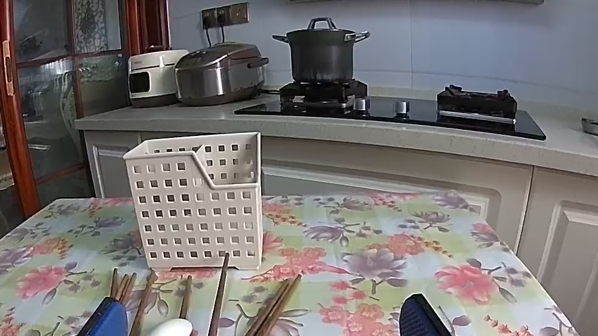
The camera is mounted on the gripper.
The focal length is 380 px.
<question>Can you tell whether the cream perforated utensil basket is broader than 0.06 metres?</question>
<answer>yes</answer>
<question>Checking: how far is the cream perforated utensil basket from my camera right now? Give it in meters.</question>
<answer>0.409</answer>
<question>how far apart the white appliance at <150, 72> and the cream perforated utensil basket at <194, 188>
Give it in meters.</question>
<answer>1.152</answer>
